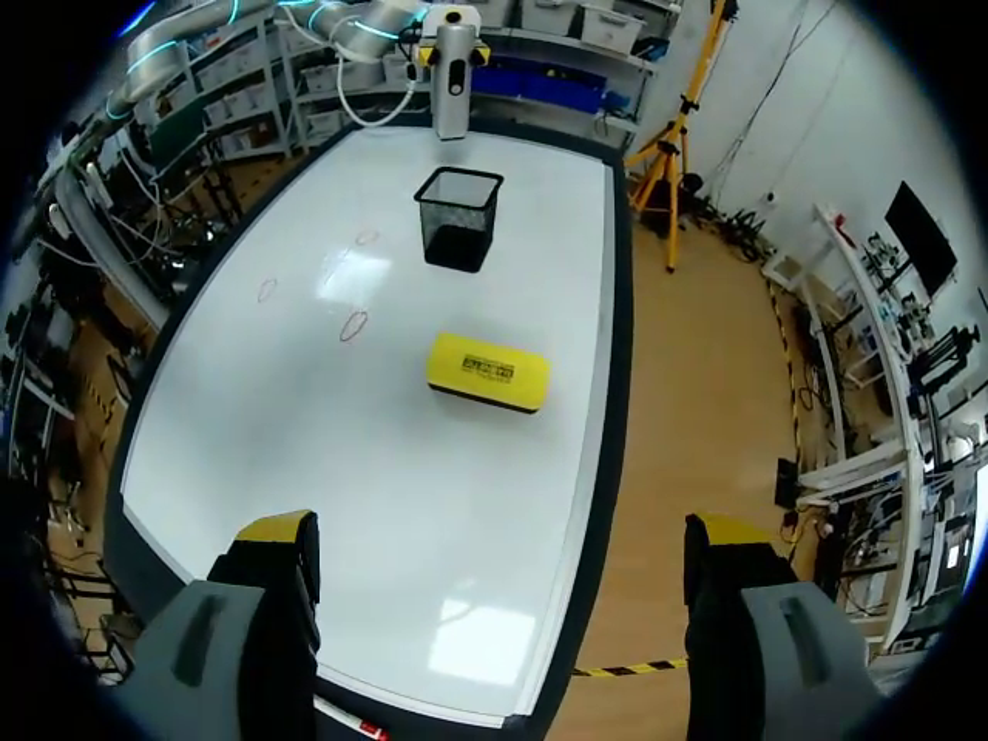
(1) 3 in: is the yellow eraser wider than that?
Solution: nope
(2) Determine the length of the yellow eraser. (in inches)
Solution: roughly 4.3 in
